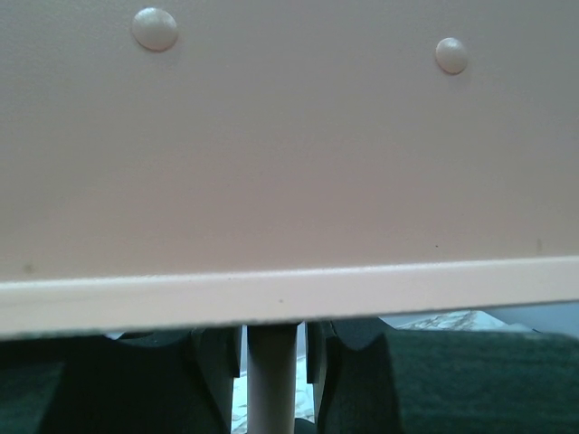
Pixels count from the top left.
Determine whether point (x=530, y=287) is positioned at a distance of less than 2 inches from the camera. Return a boolean. False
Kindly provide the distance between point (x=84, y=304) and point (x=515, y=227). 3.7 inches
If I'm looking through this camera, how far away is point (x=84, y=304)? 2.4 inches
Determine the distance from point (x=166, y=183) to point (x=303, y=119). 1.2 inches
I'd like the distance from the camera to point (x=515, y=227). 3.4 inches
